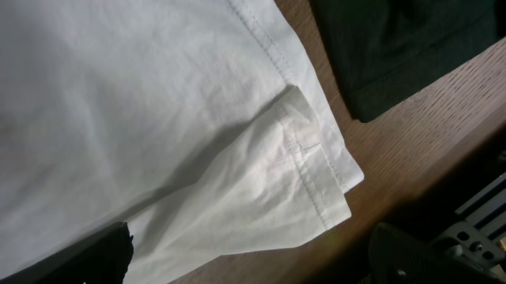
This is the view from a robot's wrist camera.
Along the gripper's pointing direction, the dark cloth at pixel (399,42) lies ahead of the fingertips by 86 millimeters.
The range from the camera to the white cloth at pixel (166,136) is 165 millimeters.
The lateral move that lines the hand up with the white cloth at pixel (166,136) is 54 millimeters left.
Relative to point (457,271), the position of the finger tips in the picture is higher.
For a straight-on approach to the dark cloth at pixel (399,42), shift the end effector 86 millimeters right and 62 millimeters up.
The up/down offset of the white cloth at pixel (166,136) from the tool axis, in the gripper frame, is 5 millimeters up.
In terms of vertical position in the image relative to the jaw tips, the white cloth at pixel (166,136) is further up.
